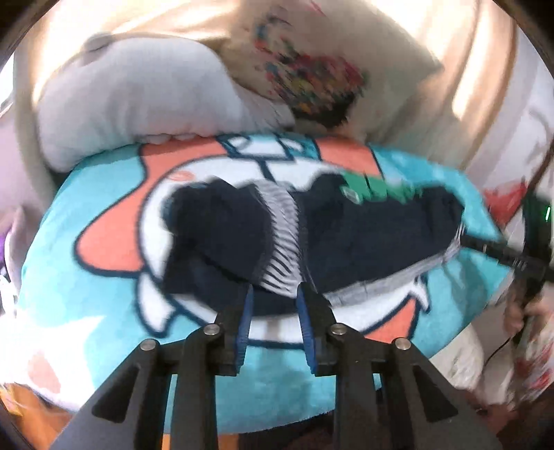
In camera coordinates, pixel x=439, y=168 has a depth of 49.0 cm.
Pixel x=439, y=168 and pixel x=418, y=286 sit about 51.3 cm from each other.
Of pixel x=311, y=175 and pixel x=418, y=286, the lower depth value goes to pixel x=418, y=286.
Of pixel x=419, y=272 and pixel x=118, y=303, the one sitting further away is pixel x=419, y=272.
